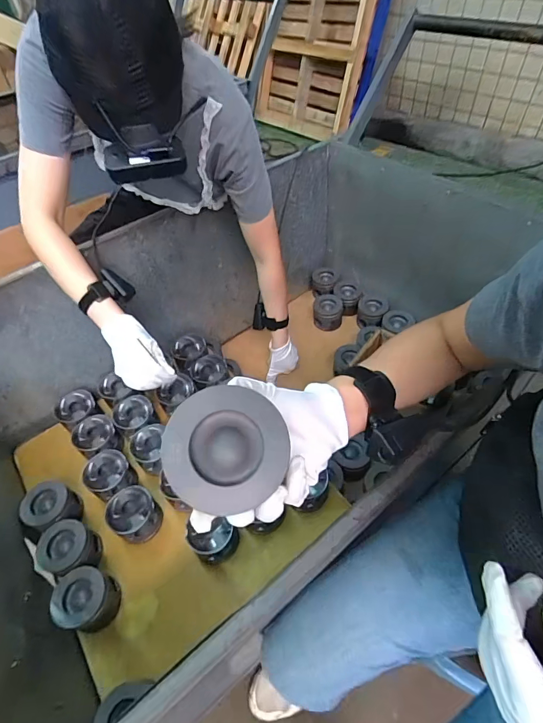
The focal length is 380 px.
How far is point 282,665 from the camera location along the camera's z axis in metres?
0.449

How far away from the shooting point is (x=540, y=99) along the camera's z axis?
6.596ft

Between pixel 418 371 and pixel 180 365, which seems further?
pixel 180 365

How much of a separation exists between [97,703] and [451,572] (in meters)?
0.564

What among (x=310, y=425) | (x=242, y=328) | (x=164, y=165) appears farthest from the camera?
(x=242, y=328)

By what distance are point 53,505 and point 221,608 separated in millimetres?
387

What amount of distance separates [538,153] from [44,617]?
2854 mm

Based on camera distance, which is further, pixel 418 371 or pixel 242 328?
pixel 242 328

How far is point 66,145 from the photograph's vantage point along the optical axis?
65.9 centimetres

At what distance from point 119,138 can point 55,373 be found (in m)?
0.597

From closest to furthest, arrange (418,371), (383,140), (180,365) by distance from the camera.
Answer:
(418,371)
(180,365)
(383,140)

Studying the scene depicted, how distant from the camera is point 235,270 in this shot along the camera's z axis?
1052 mm

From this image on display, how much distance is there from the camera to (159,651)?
2.054 feet

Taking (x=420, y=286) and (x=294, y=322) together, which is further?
(x=294, y=322)

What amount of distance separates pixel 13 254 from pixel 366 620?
4.478ft

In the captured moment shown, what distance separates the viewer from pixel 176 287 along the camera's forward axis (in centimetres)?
95.6

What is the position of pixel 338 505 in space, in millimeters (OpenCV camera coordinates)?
(138, 297, 780)

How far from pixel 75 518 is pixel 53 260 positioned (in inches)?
19.41

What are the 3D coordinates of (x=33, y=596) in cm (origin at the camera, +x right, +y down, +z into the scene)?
(-41.1, 40.6, 65.5)

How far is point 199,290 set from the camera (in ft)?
3.326

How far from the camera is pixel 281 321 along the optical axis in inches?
37.49

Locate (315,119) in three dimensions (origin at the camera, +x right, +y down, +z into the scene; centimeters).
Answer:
(29.2, -159.8, 250.4)

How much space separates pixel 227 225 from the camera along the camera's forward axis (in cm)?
92.6
